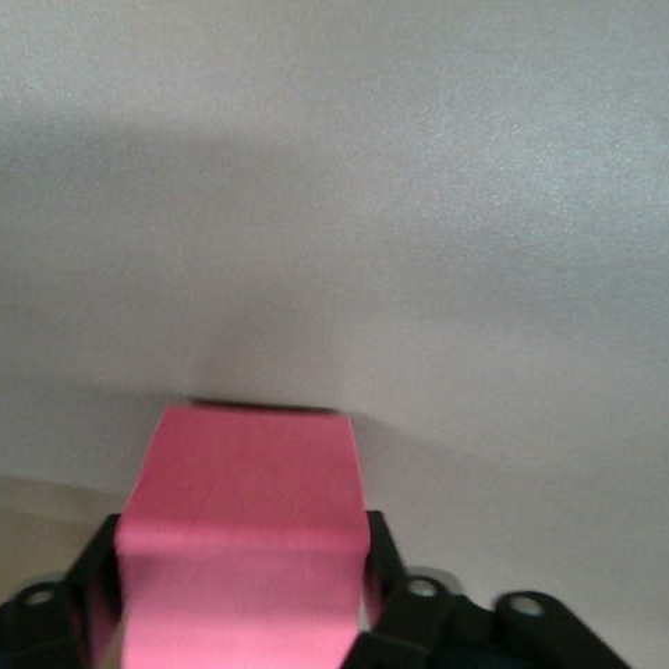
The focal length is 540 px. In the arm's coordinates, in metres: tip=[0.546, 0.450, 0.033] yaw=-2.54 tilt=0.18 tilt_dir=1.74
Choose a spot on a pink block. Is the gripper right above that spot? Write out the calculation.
Pink block: pixel (247, 516)
Going straight down, the gripper lands at: (245, 533)
Offset right in the picture: about 0.004 m
Offset up in the picture: about 0.022 m
Picture right, in the arm's axes = (cos(yaw), sin(yaw)) = (cos(-2.54), sin(-2.54)) = (-0.824, -0.566)
Picture up, in the arm's axes = (-sin(yaw), cos(yaw)) = (0.566, -0.824)
Move = offset right * picture right + offset up * picture up = 0.004 * (-0.824, -0.566) + 0.022 * (0.566, -0.824) = (0.009, -0.020) m
Target = tip + move = (0.546, 0.450) + (0.009, -0.020) = (0.555, 0.430) m
Distance to move = sqrt(0.009^2 + (-0.020)^2) = 0.022 m
Lined up (within 0.02 m)? 0.022 >= 0.02, so no
